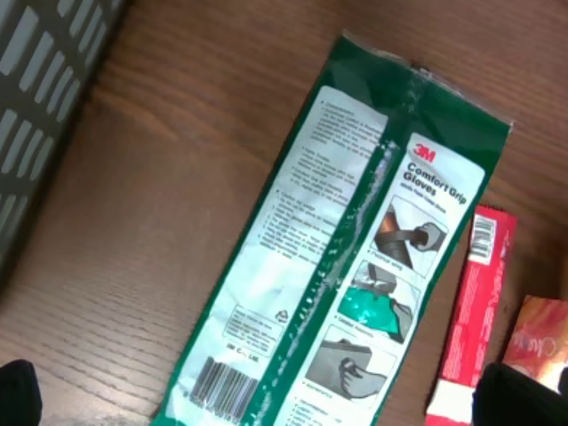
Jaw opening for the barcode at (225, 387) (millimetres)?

36 millimetres

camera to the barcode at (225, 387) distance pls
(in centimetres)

30.1 centimetres

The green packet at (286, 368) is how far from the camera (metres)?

0.305 metres

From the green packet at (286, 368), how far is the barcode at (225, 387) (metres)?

0.041 metres

